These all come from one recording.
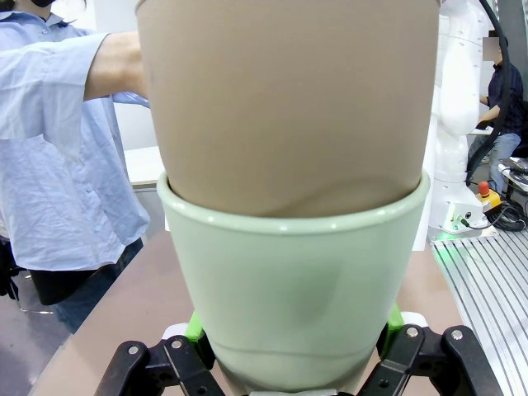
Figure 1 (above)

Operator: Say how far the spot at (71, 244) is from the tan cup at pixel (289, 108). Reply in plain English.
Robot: 58.4cm or so.
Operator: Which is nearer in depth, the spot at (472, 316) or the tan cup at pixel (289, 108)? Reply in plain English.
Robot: The tan cup at pixel (289, 108) is nearer the lens.
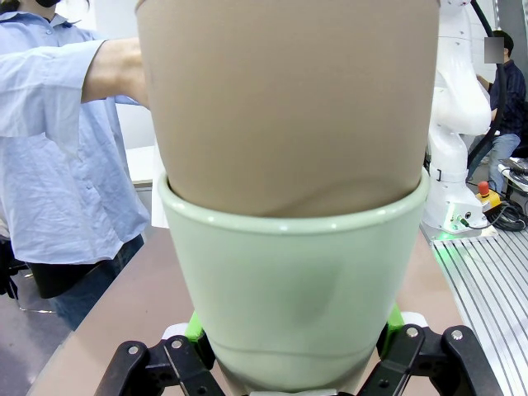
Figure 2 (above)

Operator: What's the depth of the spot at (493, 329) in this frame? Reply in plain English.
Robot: That's 43.8cm.
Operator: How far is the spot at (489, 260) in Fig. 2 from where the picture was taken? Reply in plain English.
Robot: 61.9cm, roughly.
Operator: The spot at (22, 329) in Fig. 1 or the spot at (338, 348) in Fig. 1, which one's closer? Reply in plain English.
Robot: The nearer one is the spot at (338, 348) in Fig. 1.
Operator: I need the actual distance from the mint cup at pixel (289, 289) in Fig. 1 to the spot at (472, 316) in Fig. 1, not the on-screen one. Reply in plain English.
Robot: It comes to 63.8cm.
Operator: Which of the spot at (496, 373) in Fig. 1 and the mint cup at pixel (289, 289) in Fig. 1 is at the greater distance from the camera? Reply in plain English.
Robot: The spot at (496, 373) in Fig. 1 is the farther one.
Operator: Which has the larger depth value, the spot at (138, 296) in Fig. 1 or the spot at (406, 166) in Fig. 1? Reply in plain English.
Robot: Probably the spot at (138, 296) in Fig. 1.
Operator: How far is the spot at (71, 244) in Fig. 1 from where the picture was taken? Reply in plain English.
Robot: 48.9cm or so.
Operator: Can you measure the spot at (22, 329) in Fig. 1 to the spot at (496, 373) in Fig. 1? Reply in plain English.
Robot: My estimate is 261.3cm.
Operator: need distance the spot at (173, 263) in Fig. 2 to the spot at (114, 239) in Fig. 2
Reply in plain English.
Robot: roughly 14.1cm
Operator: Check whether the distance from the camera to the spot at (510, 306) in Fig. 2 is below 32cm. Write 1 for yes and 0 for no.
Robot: 0
